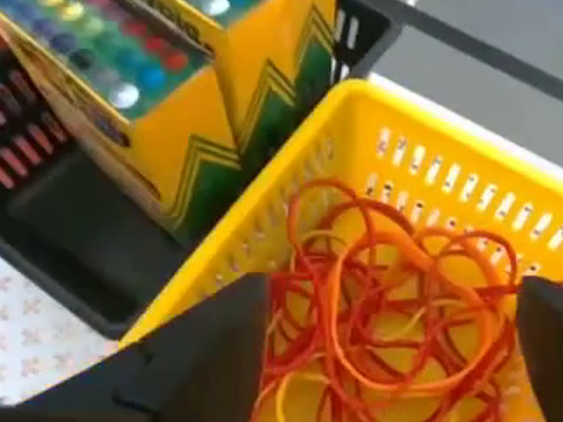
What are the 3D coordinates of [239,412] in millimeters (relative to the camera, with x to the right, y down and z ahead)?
(-6, 31, 89)

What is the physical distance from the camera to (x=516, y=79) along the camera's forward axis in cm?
145.9

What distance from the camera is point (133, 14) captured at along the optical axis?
159mm

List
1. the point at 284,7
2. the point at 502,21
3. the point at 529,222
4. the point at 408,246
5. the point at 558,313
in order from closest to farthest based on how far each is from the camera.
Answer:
1. the point at 558,313
2. the point at 284,7
3. the point at 529,222
4. the point at 408,246
5. the point at 502,21

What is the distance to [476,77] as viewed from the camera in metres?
1.47

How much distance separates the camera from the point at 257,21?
0.523 feet

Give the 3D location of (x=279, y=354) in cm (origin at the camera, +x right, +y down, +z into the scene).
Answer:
(0.0, 5.0, 20.0)

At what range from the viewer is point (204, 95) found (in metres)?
0.16

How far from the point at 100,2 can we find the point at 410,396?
153 mm

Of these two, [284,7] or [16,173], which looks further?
[16,173]

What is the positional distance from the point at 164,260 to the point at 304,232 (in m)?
0.06

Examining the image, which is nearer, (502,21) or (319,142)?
(319,142)

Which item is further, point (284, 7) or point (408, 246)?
point (408, 246)

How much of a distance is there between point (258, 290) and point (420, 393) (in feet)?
0.36

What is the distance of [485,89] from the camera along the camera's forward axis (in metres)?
1.45

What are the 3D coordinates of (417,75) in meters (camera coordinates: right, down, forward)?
(0.368, -0.364, 1.481)

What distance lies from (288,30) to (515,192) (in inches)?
3.64

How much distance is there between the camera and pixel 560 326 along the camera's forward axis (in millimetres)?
85

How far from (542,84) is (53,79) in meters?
1.52

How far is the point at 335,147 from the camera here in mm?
205

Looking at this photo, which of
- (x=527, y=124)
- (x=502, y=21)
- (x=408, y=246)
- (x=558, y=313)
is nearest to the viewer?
(x=558, y=313)

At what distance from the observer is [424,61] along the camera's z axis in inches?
59.21

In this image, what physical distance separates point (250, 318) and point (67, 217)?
171 mm
